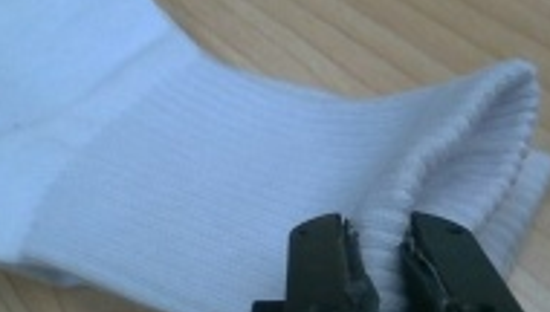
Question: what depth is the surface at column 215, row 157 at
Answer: Around 6.8 inches

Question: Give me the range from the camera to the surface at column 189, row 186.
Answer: Around 6.6 inches

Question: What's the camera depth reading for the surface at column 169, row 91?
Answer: Around 7.5 inches

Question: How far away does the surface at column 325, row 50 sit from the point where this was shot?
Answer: Around 7.3 inches

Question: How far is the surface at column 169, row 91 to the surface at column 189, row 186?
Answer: Around 1.4 inches

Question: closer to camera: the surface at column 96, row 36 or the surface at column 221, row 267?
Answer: The surface at column 221, row 267

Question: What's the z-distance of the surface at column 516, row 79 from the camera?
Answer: Around 6.0 inches

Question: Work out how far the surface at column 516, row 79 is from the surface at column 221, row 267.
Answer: Around 3.3 inches

